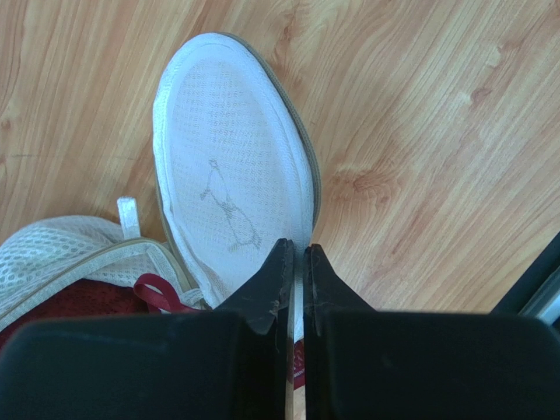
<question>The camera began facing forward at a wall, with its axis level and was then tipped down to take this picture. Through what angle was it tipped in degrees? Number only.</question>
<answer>70</answer>
